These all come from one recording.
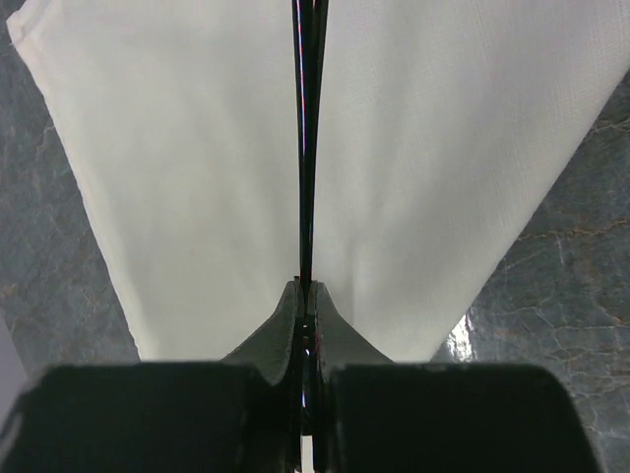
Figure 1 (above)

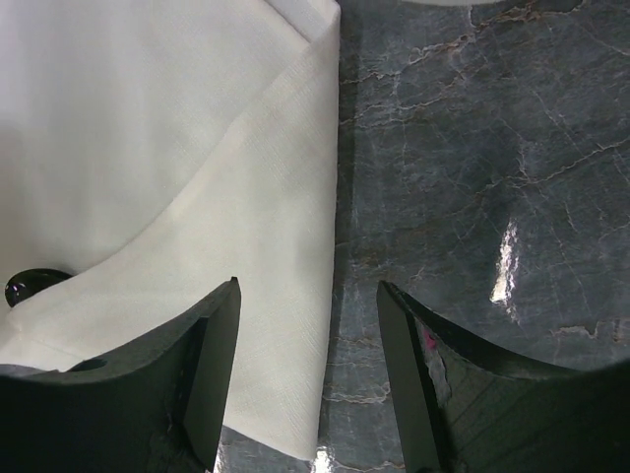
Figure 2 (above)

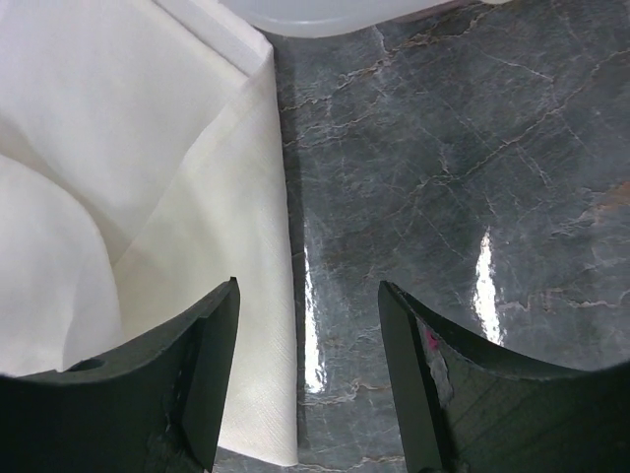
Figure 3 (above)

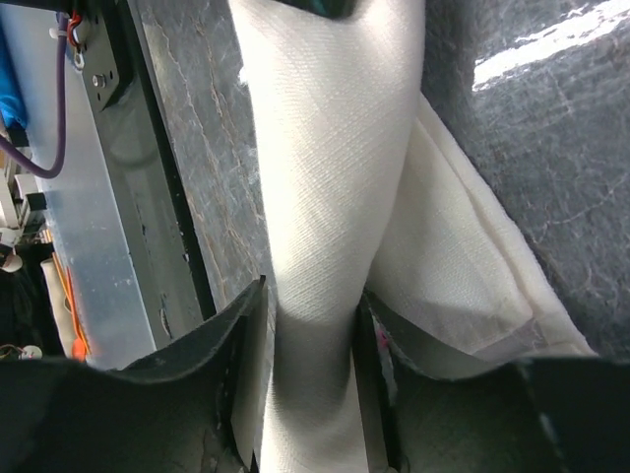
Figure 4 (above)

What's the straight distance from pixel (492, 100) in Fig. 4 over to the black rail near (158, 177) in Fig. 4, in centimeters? ~23.5 centimetres
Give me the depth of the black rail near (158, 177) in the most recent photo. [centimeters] ~27.5 centimetres
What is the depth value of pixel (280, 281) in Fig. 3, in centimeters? ~19.4 centimetres
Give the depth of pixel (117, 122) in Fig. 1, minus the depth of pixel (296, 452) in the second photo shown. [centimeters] 3.9 centimetres
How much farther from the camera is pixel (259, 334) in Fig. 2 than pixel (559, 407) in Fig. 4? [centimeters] 17.3 centimetres
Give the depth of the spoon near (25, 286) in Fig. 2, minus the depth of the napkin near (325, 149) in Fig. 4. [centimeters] 14.2 centimetres
